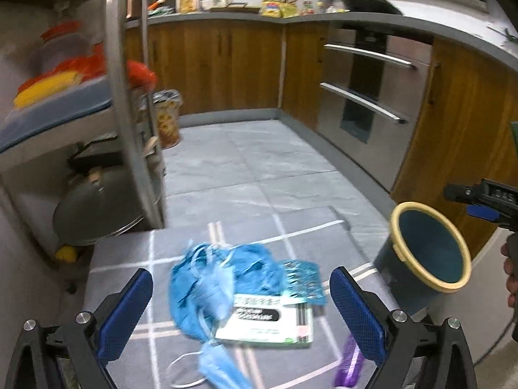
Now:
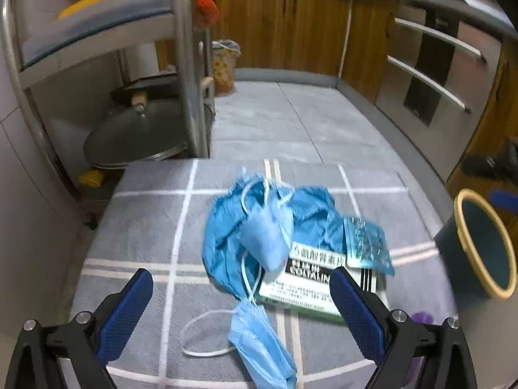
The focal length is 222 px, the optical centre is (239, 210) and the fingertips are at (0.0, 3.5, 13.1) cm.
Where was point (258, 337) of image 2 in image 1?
[220, 367]
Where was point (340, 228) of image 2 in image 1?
[277, 273]
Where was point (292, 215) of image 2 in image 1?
[232, 273]
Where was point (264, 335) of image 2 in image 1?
[224, 365]
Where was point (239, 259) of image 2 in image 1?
[198, 313]
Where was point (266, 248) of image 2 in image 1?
[213, 305]
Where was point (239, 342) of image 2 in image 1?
[208, 373]
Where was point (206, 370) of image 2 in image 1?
out of view
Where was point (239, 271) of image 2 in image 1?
[199, 322]
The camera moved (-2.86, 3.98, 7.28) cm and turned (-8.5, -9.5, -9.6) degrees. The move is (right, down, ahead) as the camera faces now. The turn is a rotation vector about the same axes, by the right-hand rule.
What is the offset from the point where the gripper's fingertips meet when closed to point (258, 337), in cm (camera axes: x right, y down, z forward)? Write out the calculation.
Match in image 1: (220, 367)
Lens distortion: too large to triangulate
Depth ≈ 15.7 cm
Right of the camera ≈ 1.5 cm
Down from the camera ≈ 10.2 cm
Offset = (right, down, depth) - fingertips = (1.5, 10.2, 15.7) - (0.0, 3.5, 13.1) = (1.5, 6.7, 2.6) cm
Is that point where the fingertips would close? no
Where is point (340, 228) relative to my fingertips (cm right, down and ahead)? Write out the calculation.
Match in image 1: (277, 273)
Lens distortion: too large to triangulate
Depth ≈ 26.5 cm
Right of the camera ≈ 13.1 cm
Down from the camera ≈ 2.4 cm
Offset = (right, down, depth) - fingertips = (13.1, 2.4, 26.5) - (0.0, 3.5, 13.1) = (13.1, -1.1, 13.4) cm
Is that point where the fingertips would close? no
